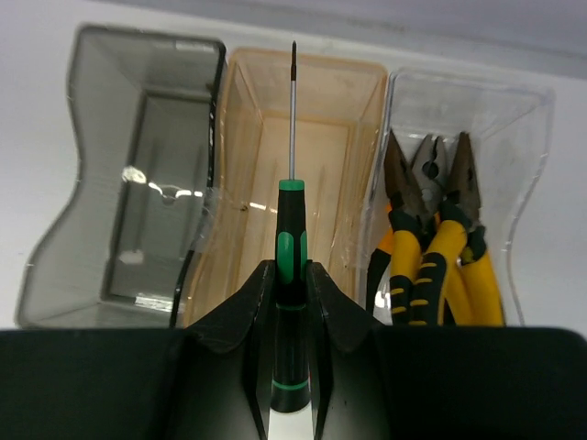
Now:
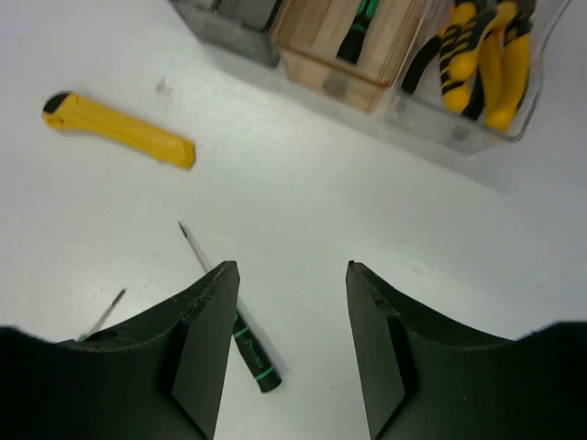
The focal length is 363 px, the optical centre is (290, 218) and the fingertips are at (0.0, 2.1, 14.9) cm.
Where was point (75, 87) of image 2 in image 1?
out of view
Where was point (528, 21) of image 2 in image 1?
[483, 241]
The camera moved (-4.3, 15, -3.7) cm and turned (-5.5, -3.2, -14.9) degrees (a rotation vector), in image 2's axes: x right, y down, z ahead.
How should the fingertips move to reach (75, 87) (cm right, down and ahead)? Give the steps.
Match in image 1: out of view, so can't triangulate
Depth by eye ≈ 29.8 cm
Right of the camera ≈ -17.9 cm
Down from the camera ≈ -10.9 cm
Offset = (right, down, depth) − fingertips = (-17.9, -10.9, 29.8) − (0.0, 2.1, 14.9) = (-17.9, -13.0, 14.9) cm
Is that point where the fingertips would close? no
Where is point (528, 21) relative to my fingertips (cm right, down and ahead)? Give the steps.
Match in image 1: (483, 241)
Lens distortion: small
Without the rotation = (483, 241) rotated by (5.5, 3.2, 14.9) degrees = (500, 259)
Parallax in y = 259 − 21 = 238 px
Pixels from centre = 259 − 218 = 41 px
Depth = (focal length × move down − pixels from centre × move ahead) / parallax = (363 × 15 − 41 × (-3.7)) / 238 = (5445 − (-151.7)) / 238 = 5596.7 / 238 = 23.5 cm
Right of the camera ≈ 15.7 cm
Down from the camera ≈ -13.0 cm
Offset = (right, down, depth) − fingertips = (15.7, -13.0, 23.5) − (0.0, 2.1, 14.9) = (15.7, -15.1, 8.6) cm
Is that point where the fingertips would close? no
